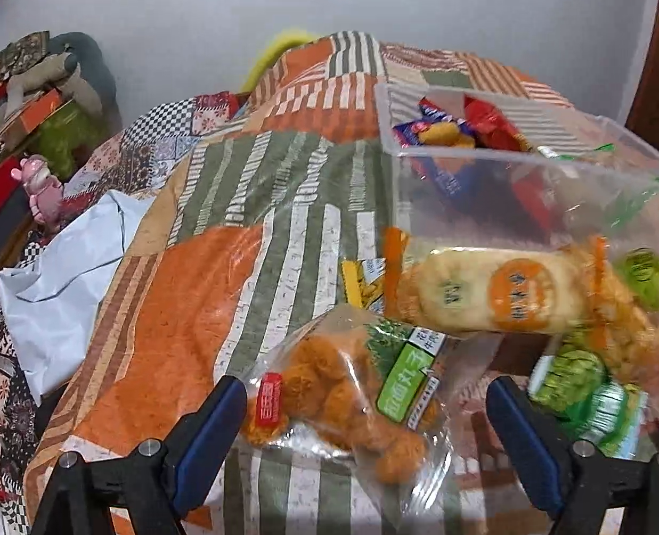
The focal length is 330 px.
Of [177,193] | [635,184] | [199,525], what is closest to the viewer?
[199,525]

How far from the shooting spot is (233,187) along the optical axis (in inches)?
10.31

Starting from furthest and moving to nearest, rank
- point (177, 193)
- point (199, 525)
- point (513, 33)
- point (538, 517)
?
1. point (513, 33)
2. point (177, 193)
3. point (199, 525)
4. point (538, 517)

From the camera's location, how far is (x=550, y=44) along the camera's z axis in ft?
3.770

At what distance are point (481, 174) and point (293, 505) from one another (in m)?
0.167

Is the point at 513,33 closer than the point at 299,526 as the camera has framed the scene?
No

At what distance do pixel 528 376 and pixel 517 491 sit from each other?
0.056 metres

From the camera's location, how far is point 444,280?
124 millimetres

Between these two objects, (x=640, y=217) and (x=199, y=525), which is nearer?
(x=199, y=525)

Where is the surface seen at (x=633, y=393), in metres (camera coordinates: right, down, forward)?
(0.139, 0.056, 0.093)

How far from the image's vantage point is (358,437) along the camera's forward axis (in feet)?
0.334

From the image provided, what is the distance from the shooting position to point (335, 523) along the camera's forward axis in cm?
9.3

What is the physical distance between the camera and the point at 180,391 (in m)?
0.144

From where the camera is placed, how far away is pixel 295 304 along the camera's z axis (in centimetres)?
18.3

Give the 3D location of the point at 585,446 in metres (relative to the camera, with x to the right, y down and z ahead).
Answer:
(0.062, 0.044, 0.053)

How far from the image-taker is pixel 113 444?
0.435 ft

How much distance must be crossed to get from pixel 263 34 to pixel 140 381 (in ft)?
4.854

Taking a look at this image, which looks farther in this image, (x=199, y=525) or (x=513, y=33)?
(x=513, y=33)

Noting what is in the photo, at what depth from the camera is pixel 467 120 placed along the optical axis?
0.723 ft

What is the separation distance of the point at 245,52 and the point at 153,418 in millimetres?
1507

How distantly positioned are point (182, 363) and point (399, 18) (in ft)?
5.143

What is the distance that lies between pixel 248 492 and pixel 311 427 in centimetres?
4.1

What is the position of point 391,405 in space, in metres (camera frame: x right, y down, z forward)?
(0.020, 0.046, 0.102)
